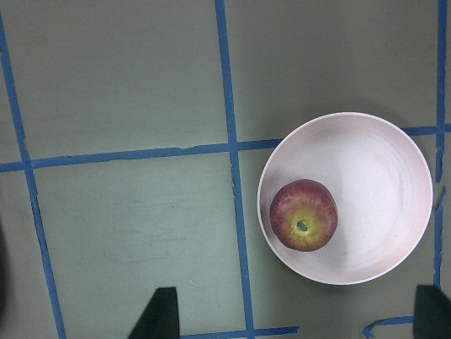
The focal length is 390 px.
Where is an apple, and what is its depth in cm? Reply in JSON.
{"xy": [303, 215], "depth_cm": 39.4}
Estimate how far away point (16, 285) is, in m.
0.48
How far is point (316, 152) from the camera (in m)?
0.45
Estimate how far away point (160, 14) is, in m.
0.42
